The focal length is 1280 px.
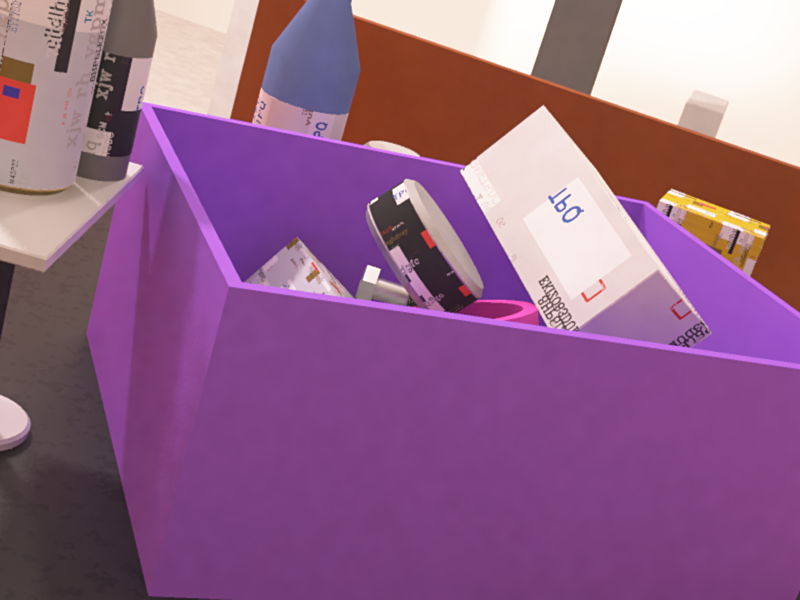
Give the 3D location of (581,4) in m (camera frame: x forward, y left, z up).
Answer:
(2.710, -0.384, 0.626)

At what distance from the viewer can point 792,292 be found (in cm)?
144.3

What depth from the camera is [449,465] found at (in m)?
0.66

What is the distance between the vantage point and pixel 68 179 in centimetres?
68.3

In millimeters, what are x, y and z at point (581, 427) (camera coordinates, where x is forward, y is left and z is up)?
(678, -96, -68)

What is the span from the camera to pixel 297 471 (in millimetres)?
632

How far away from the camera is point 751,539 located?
0.75m

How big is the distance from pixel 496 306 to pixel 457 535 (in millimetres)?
170

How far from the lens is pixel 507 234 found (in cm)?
81.2

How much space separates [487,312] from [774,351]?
19.0 centimetres

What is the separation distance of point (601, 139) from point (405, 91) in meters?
0.24

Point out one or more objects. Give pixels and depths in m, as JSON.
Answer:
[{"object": "box", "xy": [576, 240], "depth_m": 0.773}]

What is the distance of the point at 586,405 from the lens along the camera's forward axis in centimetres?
67.3

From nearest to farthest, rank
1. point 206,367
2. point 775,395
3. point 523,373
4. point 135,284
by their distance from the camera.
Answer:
point 206,367, point 523,373, point 775,395, point 135,284

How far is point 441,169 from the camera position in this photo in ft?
3.01

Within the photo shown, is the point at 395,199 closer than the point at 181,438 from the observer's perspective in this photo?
No

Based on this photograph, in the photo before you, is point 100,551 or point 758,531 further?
point 758,531

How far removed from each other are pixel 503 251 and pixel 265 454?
0.39 m
